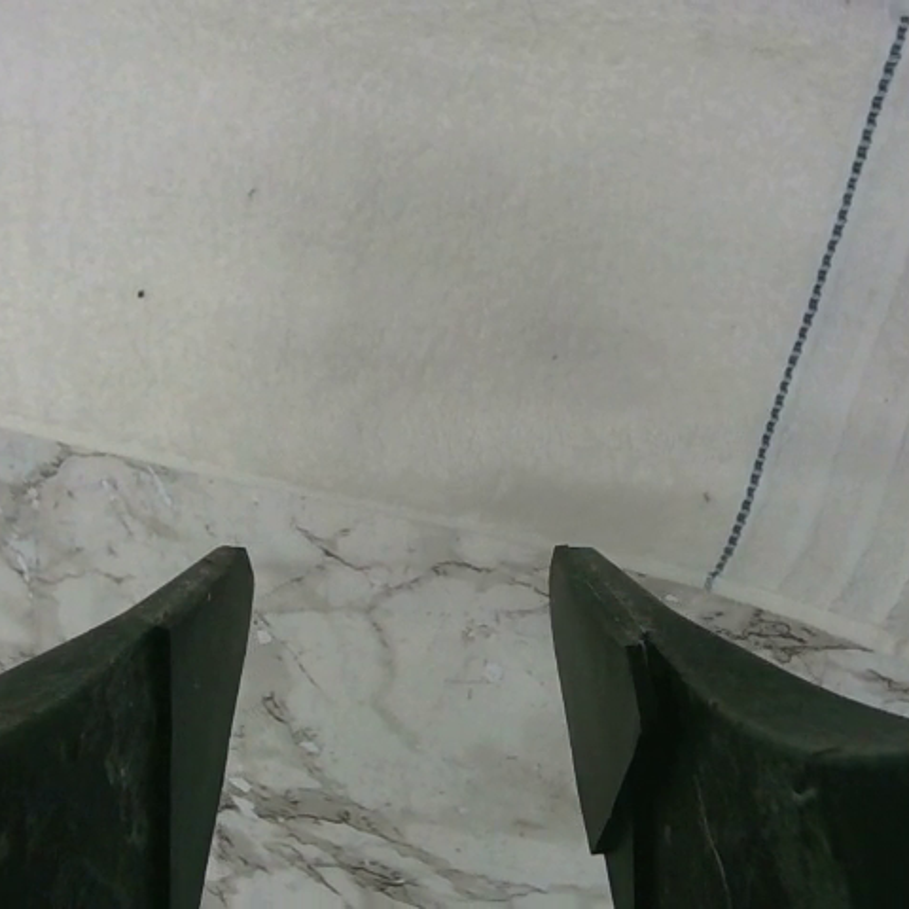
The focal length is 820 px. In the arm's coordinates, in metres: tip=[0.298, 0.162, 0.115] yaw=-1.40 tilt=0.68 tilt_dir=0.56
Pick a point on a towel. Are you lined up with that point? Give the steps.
Towel: pixel (682, 285)
Going straight down, the gripper lands at: (513, 437)
Error right in the picture: about 0.045 m
Error up in the picture: about 0.045 m
Picture right, in the arm's axes = (cos(yaw), sin(yaw)) = (cos(-1.40), sin(-1.40)) = (0.170, -0.985)
Picture up, in the arm's axes = (-sin(yaw), cos(yaw)) = (0.985, 0.170)
Move = error right * picture right + error up * picture up = 0.045 * (0.170, -0.985) + 0.045 * (0.985, 0.170) = (0.052, -0.037) m
Goal = tip + move = (0.298, 0.162) + (0.052, -0.037) = (0.350, 0.125) m
Length of the move = sqrt(0.052^2 + (-0.037)^2) = 0.064 m
Lined up (within 0.02 m)? 0.064 >= 0.02, so no
